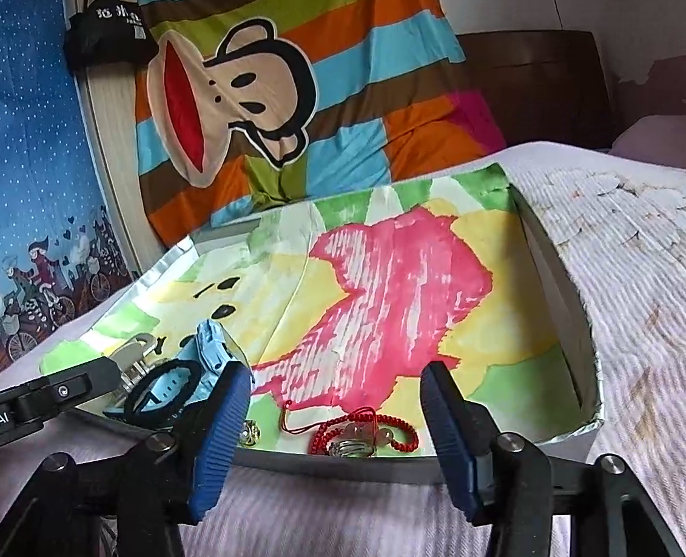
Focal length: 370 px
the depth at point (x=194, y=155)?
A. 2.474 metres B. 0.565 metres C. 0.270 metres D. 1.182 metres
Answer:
D
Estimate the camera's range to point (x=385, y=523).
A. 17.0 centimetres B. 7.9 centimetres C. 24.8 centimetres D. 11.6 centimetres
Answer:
D
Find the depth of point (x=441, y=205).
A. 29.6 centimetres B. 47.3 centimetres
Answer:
A
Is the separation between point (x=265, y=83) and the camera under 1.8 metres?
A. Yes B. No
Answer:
A
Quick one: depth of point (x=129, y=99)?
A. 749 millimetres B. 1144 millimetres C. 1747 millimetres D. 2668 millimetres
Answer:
B
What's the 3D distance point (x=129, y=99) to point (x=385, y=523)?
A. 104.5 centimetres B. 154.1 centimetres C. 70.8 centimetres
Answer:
B
